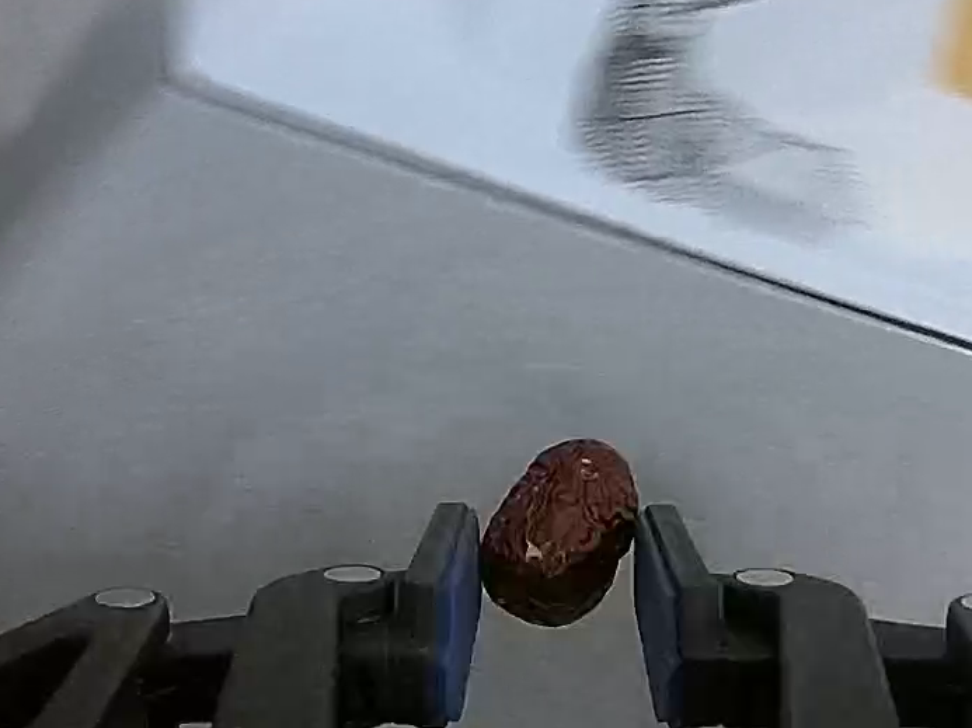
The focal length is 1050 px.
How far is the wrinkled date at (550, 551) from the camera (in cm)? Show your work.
Actual size ≈ 2.9 cm
Edge pixels: (505, 612), (622, 457)
Size in the image = √((622 - 505)² + (612 - 457)²) = 194 px
Distance = focal length · actual size / size in the image = 1050 · 2.9 / 194 = 15.7 cm
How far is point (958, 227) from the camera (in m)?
0.436
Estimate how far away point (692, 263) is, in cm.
38.6
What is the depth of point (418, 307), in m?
0.337
